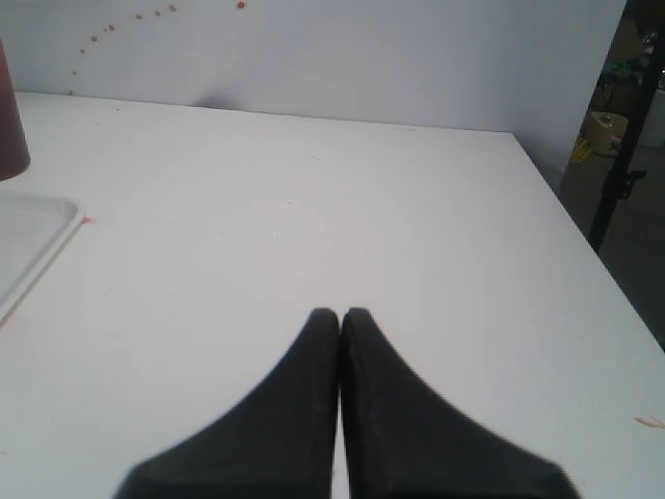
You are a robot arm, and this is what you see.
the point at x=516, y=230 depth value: 52 cm
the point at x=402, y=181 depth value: 59 cm
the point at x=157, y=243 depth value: 45 cm
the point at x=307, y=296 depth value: 41 cm
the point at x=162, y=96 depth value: 72 cm
